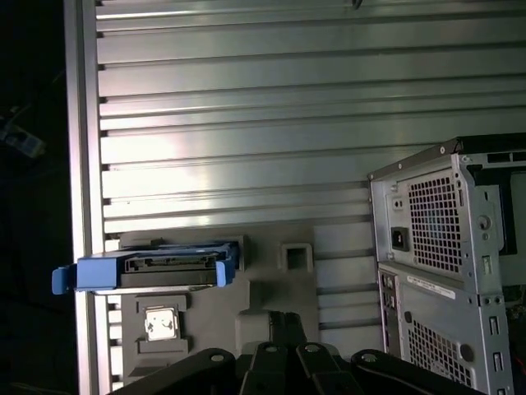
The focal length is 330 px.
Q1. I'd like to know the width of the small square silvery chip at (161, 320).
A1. 3.4 cm.

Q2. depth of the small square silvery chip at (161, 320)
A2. 34.4 cm.

